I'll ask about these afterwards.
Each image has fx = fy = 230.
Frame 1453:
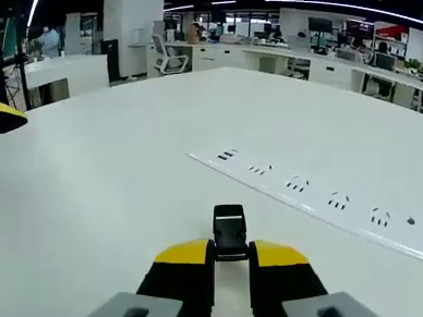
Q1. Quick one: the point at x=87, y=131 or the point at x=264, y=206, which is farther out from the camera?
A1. the point at x=87, y=131

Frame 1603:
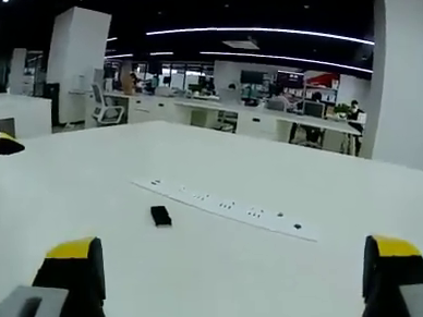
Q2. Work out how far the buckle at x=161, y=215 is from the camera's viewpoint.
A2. 270 mm

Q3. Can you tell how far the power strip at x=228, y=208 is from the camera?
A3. 310 mm

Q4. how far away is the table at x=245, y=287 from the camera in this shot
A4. 174 mm

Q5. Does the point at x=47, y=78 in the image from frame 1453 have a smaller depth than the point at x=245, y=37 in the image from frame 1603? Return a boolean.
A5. true

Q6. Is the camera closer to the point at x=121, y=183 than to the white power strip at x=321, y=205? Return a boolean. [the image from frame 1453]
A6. false

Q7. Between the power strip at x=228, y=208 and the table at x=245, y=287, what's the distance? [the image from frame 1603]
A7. 143 mm

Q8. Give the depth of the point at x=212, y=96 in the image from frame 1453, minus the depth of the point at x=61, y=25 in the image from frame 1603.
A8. -3042 mm

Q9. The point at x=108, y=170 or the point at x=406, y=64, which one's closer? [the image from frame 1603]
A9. the point at x=108, y=170

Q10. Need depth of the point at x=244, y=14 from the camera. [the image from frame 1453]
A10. 4320 mm

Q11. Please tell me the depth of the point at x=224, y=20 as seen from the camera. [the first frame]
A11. 4453 mm

